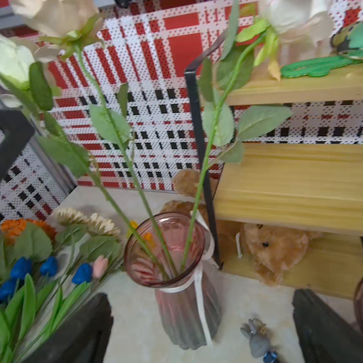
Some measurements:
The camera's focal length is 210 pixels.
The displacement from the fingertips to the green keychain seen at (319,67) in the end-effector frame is 116mm to the right, 93mm up and 177mm forward.
